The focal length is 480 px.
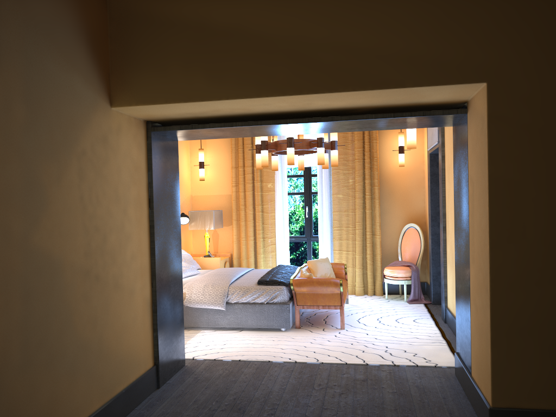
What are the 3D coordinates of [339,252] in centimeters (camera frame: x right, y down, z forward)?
(99, 55, 777)

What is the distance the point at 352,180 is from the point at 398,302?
6.64ft

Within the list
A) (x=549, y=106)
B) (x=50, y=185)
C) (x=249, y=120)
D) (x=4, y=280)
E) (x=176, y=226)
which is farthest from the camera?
(x=176, y=226)

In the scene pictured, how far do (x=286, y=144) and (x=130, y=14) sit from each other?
2763 millimetres

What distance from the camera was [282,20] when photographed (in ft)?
10.3

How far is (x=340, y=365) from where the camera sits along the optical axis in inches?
174

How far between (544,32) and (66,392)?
11.6 feet

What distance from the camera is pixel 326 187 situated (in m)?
7.75

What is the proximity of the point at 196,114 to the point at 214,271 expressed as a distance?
3172 mm

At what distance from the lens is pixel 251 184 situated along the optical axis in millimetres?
7913

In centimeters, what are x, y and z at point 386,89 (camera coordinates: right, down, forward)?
(69, -82, 305)

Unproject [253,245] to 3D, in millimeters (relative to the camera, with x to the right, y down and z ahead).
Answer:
(-408, 438, 7950)

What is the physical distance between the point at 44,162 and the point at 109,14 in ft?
4.32

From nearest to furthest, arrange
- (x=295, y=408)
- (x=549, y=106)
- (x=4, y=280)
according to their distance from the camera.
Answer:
(x=4, y=280), (x=549, y=106), (x=295, y=408)

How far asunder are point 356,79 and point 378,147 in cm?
464

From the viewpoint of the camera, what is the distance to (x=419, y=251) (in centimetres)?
738

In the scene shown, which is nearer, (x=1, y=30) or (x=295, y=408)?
(x=1, y=30)

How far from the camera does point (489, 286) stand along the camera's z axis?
9.78ft

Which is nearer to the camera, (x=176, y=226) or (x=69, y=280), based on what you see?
(x=69, y=280)

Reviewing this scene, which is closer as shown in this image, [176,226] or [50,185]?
[50,185]

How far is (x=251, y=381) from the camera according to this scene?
407cm

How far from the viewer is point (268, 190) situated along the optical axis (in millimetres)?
7926

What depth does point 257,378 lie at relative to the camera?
163 inches
